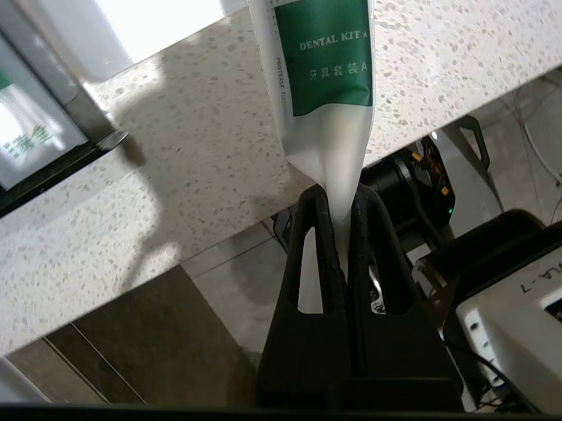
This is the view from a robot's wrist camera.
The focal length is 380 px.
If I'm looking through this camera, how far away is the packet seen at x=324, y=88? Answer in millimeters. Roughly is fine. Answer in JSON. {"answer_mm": 107}
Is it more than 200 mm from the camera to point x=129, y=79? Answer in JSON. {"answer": true}
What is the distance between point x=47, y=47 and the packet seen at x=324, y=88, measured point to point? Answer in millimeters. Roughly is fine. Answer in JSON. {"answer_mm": 194}
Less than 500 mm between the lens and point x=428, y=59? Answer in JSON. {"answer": true}
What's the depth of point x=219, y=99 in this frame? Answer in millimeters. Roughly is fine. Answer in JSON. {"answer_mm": 247}
